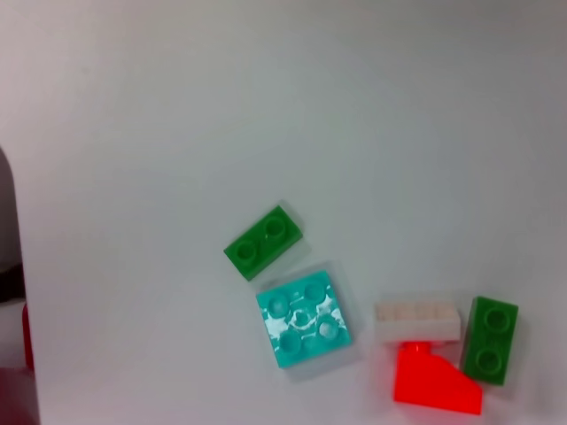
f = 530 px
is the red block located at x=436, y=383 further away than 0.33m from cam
No.
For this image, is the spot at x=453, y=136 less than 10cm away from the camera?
No.
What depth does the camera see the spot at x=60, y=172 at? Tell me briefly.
In this image, the depth of the spot at x=60, y=172 is roughly 25.7cm.
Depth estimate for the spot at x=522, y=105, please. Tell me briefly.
The spot at x=522, y=105 sits 23.7cm from the camera.
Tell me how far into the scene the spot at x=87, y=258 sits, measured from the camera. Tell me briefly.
Relative to the camera, the spot at x=87, y=258 sits at a depth of 24.5cm.
